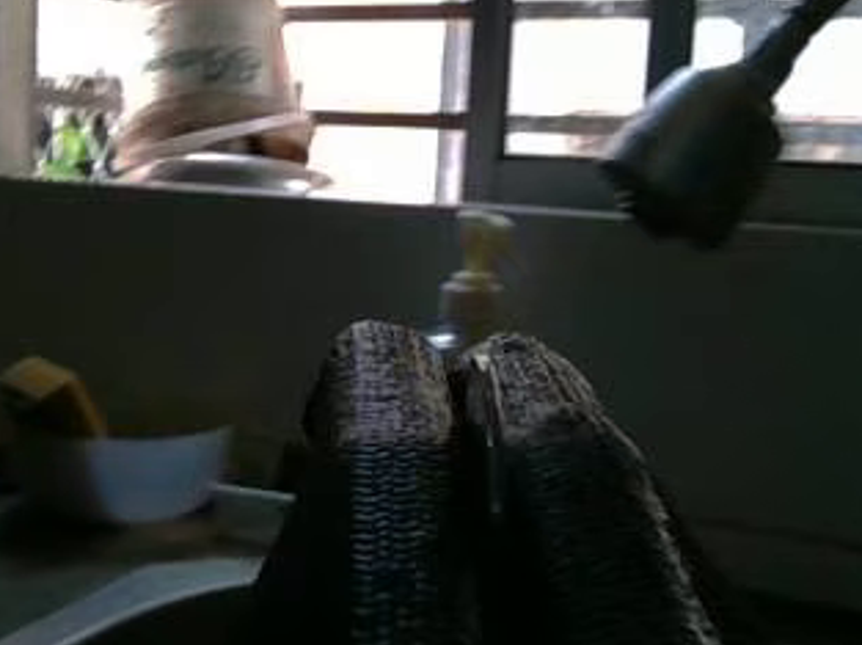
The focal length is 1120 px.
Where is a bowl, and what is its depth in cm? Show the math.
Position in the image: (103, 483)
Edge pixels: (15, 476), (221, 476)
Apparent size = 221 − 15 = 206 px
Actual size ≈ 11.7 cm
Depth = focal length × actual size ÷ apparent size = 1120 × 11.7 ÷ 206 = 63.6 cm
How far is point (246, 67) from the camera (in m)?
0.970
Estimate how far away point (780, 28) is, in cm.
36.7
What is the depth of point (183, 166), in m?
0.904
